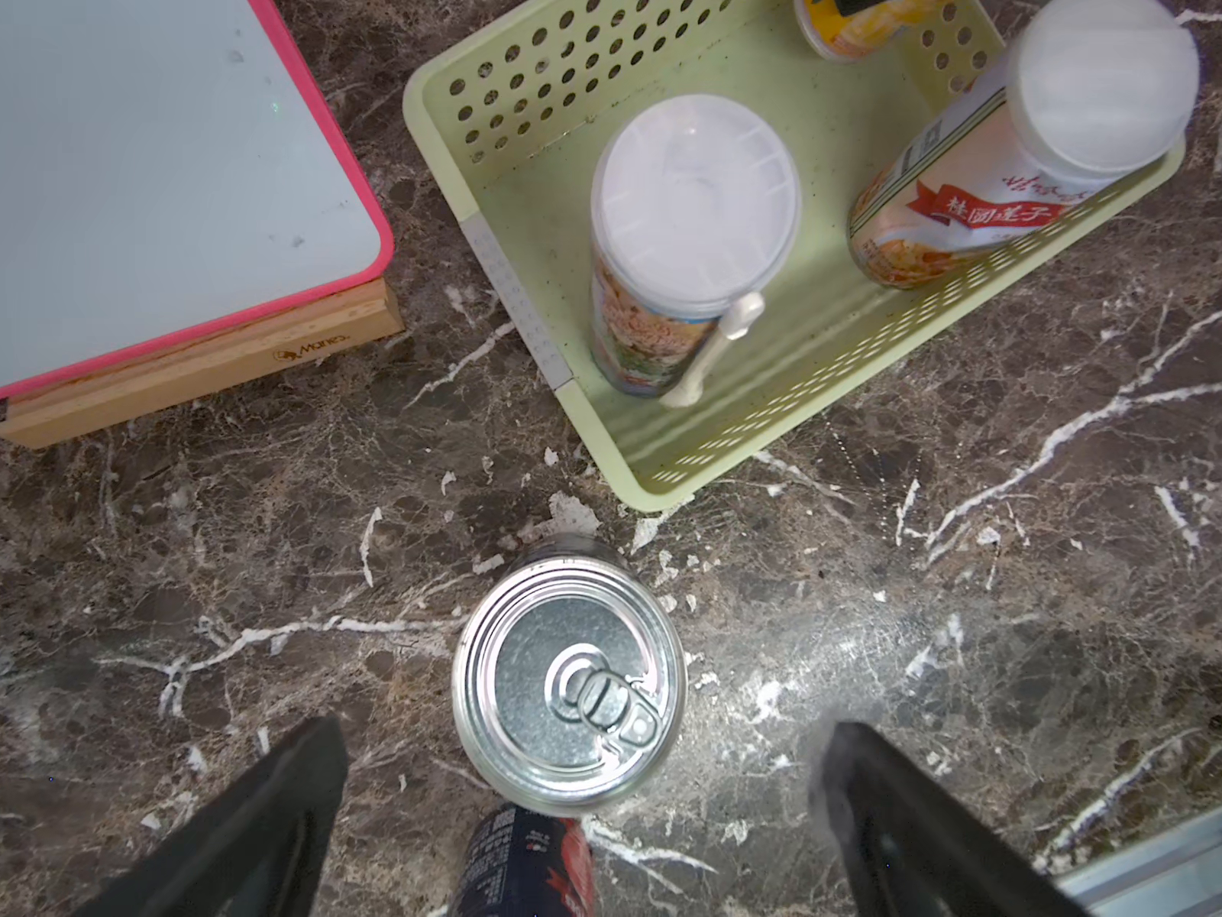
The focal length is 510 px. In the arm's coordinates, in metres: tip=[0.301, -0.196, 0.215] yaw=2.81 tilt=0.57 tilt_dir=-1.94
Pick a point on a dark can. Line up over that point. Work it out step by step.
Dark can: pixel (531, 861)
Where the gripper would land: (577, 631)
Gap right in the image: about -0.021 m
Gap up in the image: about -0.111 m
Image right, in the arm's axes = (cos(yaw), sin(yaw)) = (cos(2.81), sin(2.81)) = (-0.946, 0.326)
Image up, in the arm's axes = (-sin(yaw), cos(yaw)) = (-0.326, -0.946)
Move = gap right * image right + gap up * image up = -0.021 * (-0.946, 0.326) + (-0.111) * (-0.326, -0.946) = (0.056, 0.098) m
Goal = tip + move = (0.301, -0.196) + (0.056, 0.098) = (0.357, -0.098) m
Distance to move = sqrt(0.056^2 + 0.098^2) = 0.113 m
Lined up before moving (within 0.02 m)? 0.113 >= 0.02, so no
